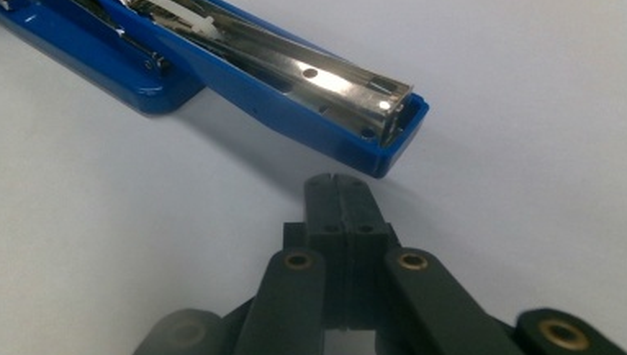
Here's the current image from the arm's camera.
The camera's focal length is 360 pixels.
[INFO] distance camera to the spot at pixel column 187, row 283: 4.0 in
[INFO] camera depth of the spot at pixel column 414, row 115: 3.8 in
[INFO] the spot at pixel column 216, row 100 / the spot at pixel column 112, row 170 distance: 1.8 in
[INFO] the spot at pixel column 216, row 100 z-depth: 5.5 in
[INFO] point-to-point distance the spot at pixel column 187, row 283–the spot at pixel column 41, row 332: 1.5 in
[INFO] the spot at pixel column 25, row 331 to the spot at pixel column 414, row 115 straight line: 4.7 in
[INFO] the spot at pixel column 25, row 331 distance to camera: 3.6 in
